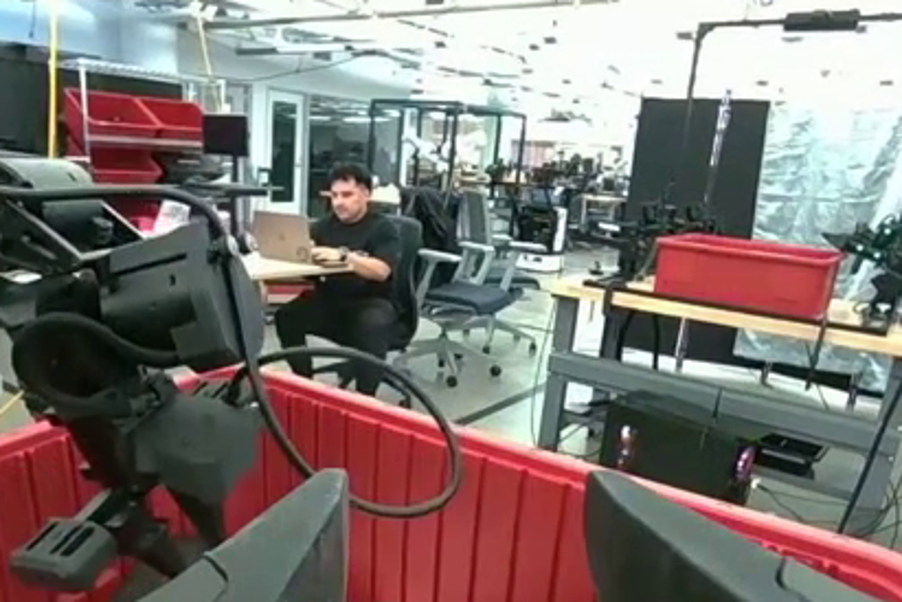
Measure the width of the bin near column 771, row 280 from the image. About 0.24 m
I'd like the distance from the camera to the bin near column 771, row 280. About 2.40 m
